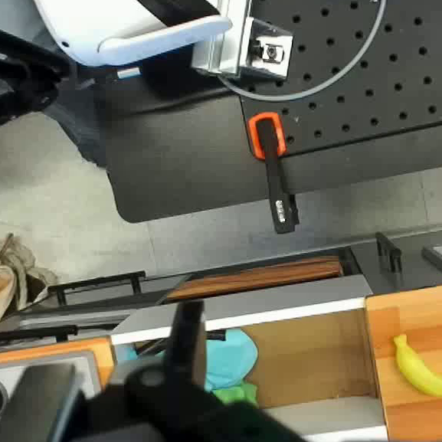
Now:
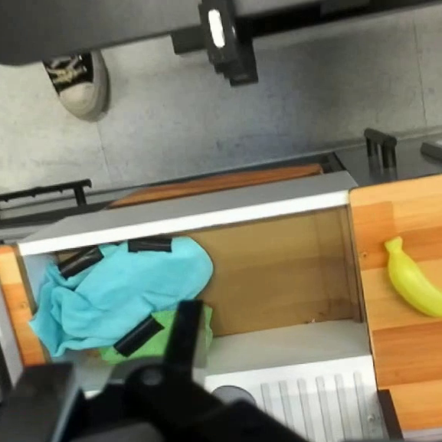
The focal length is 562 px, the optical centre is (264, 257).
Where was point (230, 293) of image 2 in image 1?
[272, 373]
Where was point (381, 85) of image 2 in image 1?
[389, 189]
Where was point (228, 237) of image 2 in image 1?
[270, 328]
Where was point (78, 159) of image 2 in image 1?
[129, 250]
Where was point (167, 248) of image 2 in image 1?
[222, 337]
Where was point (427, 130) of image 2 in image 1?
[428, 227]
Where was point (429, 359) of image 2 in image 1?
[431, 429]
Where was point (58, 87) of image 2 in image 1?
hidden
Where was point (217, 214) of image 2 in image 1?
[263, 312]
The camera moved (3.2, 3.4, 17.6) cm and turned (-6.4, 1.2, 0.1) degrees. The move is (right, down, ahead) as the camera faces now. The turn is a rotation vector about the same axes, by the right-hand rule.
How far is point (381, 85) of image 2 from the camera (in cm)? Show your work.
Same point in image 1: (389, 189)
Lens distortion: small
Corrected for the turn = (389, 189) rotated by (6.4, -1.2, -0.1) degrees = (379, 124)
Disparity in y = 124 - 85 = 39 px
Pixels from centre = 124 - 257 = -133 px
Depth = (focal length * move down - pixels from centre * move ahead) / disparity = (562 * 3.4 - (-133) * 17.6) / 39 = (1910.8 - (-2340.8)) / 39 = 4251.6 / 39 = 109.0 cm
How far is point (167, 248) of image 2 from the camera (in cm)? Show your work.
Same point in image 1: (222, 337)
Lens distortion: small
Corrected for the turn = (222, 337) rotated by (6.4, -1.2, -0.1) degrees = (211, 274)
Disparity in x = 211 - 167 = 44 px
Pixels from centre = 211 - 264 = -53 px
Depth = (focal length * move right - pixels from centre * move ahead) / disparity = (562 * 3.2 - (-53) * 17.6) / 44 = (1798.4 - (-932.8)) / 44 = 2731.2 / 44 = 62.1 cm
